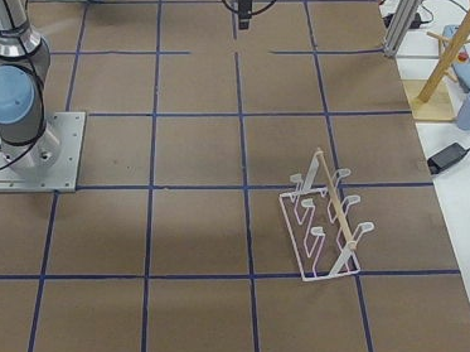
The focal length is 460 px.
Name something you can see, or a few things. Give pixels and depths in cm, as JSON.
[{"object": "black power adapter", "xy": [445, 158], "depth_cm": 128.7}, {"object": "wooden mug tree stand", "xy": [431, 97], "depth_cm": 139.6}, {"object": "white wire cup rack", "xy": [316, 208], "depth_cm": 114.6}]
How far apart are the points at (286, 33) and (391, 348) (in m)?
0.984
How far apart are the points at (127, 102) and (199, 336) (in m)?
0.693
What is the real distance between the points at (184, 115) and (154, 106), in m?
0.092
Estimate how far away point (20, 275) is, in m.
1.063
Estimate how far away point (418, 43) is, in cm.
154.3
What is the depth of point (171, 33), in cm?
146.2
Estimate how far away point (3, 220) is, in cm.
113.9
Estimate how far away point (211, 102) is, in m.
1.316
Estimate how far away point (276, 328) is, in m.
1.002
